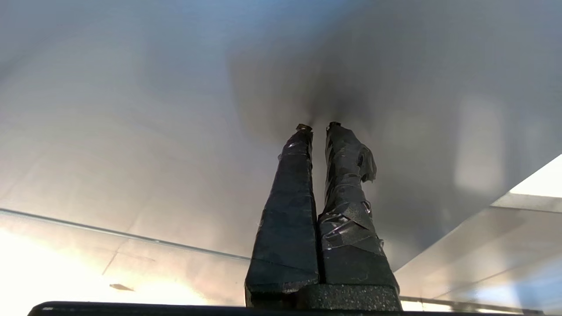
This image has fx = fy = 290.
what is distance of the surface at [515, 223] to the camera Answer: Approximately 42.1 cm.
